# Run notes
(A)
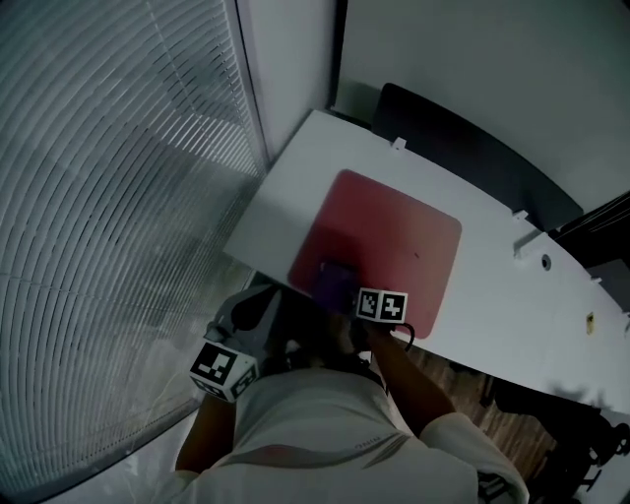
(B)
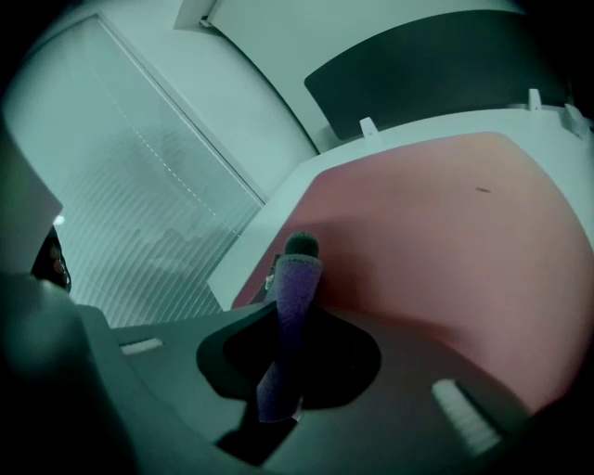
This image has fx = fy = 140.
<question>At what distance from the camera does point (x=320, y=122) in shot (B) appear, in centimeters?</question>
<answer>56.9 centimetres</answer>
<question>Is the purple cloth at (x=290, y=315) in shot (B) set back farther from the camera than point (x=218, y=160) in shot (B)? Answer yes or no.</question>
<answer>no</answer>
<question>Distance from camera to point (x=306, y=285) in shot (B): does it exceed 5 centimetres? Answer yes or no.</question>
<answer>yes</answer>
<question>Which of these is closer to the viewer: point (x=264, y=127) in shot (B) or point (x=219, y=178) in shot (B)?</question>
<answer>point (x=219, y=178) in shot (B)</answer>
